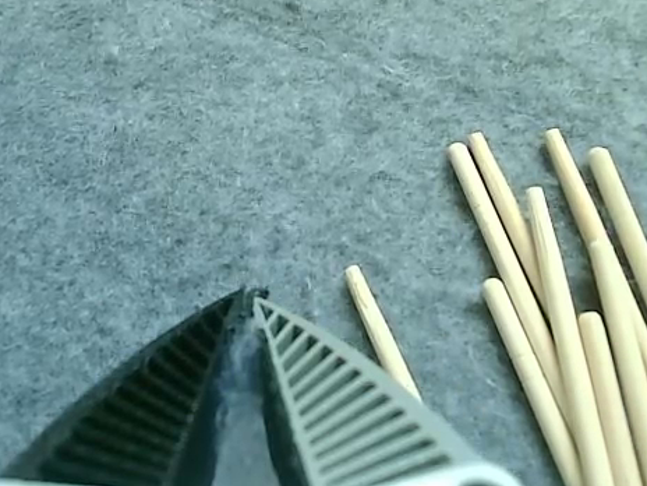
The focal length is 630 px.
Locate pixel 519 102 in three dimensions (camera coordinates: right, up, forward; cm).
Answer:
(5.8, 4.2, 18.9)

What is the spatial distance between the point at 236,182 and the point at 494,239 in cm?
7.4

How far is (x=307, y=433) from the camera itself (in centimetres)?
9.4

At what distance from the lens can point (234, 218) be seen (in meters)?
0.179

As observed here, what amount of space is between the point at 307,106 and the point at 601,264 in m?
0.092

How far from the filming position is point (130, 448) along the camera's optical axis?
0.287ft

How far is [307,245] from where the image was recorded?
0.576ft

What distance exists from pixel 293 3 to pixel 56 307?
122 mm

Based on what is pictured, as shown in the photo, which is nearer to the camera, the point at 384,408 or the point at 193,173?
the point at 384,408

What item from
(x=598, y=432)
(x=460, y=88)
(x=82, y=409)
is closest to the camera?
(x=82, y=409)

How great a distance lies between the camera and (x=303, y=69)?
0.196m

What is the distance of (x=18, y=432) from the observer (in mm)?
160

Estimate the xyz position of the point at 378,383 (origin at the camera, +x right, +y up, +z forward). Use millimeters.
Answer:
(9, -22, 103)

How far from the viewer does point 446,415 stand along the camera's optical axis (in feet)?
0.523

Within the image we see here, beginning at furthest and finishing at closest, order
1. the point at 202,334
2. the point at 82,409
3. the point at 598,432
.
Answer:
the point at 598,432 → the point at 202,334 → the point at 82,409

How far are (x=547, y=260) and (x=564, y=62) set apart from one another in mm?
68

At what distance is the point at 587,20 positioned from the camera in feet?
0.652

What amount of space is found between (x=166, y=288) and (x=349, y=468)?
10.0 cm

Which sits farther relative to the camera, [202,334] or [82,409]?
[202,334]

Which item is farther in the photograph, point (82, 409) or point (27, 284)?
point (27, 284)

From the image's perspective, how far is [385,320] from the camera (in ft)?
0.549

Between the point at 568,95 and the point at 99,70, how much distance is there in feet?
0.479

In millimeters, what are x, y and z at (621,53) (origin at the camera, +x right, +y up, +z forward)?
(90, 57, 194)
